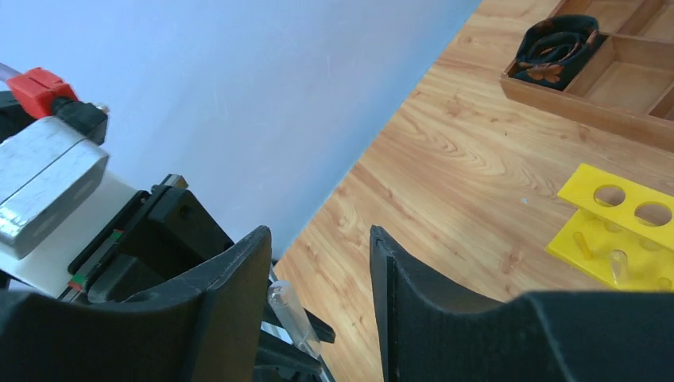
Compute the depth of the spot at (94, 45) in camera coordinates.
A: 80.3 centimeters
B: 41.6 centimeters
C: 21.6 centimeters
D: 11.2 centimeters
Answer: B
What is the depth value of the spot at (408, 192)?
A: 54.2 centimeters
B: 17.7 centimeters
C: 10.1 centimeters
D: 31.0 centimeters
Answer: A
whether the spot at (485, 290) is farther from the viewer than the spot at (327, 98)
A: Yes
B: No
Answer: B
